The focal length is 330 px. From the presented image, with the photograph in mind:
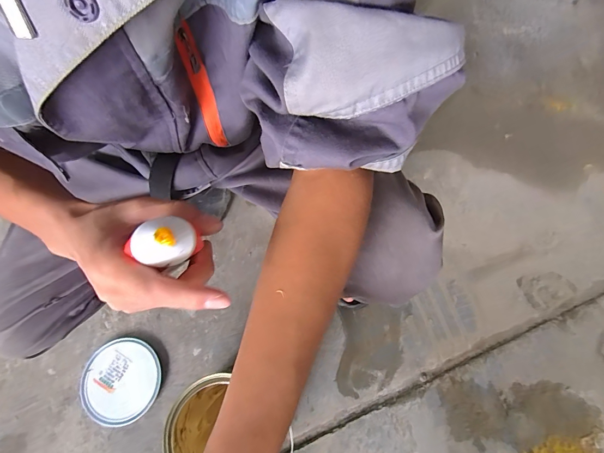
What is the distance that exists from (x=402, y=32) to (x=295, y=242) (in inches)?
5.26

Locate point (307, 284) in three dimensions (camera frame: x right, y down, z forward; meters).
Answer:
(0.004, 0.036, 0.205)

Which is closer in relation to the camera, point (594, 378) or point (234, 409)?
point (234, 409)

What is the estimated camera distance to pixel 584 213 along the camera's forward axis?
712mm

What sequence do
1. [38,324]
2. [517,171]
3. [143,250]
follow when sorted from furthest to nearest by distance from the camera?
[517,171]
[38,324]
[143,250]

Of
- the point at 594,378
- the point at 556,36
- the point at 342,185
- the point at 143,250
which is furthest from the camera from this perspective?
the point at 556,36

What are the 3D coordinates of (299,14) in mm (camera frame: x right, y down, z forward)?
(-1, -105, 164)

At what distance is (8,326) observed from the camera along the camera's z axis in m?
0.388

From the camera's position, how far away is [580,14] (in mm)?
925

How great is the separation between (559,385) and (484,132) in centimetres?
54.9

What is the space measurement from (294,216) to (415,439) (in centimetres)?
54.5

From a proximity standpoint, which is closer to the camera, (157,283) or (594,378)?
(157,283)

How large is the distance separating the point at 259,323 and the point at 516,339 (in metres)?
0.610

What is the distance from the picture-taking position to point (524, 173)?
0.742 m

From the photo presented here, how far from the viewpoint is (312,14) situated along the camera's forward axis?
0.526 ft

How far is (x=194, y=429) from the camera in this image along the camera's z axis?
0.555m

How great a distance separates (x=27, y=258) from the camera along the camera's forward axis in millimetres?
410

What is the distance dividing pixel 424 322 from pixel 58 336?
1.956ft

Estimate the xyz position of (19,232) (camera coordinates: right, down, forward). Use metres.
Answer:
(-0.353, 0.008, 0.412)

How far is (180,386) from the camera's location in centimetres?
62.0

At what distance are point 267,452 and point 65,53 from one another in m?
0.208

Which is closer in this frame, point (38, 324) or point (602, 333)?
point (38, 324)

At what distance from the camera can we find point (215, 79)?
262 mm
